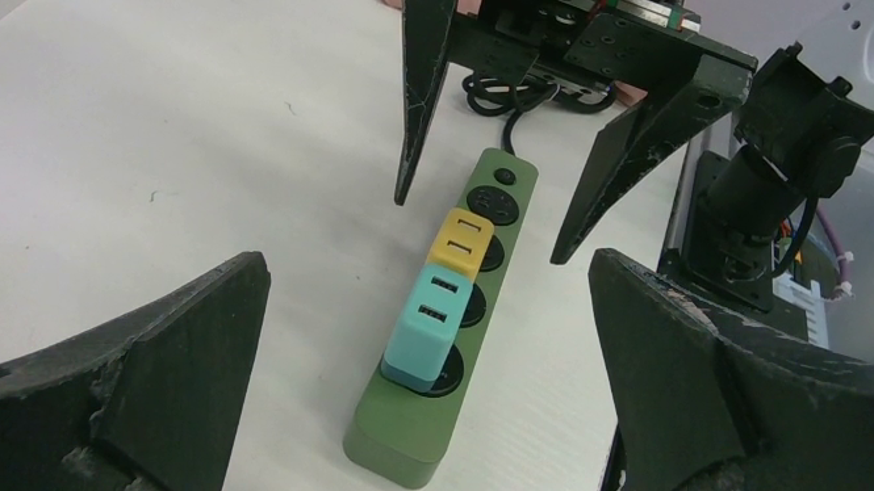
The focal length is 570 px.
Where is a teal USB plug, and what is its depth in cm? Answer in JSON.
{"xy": [429, 323], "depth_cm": 24.2}
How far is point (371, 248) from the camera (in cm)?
36.7
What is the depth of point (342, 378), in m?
0.296
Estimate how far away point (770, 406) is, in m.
0.070
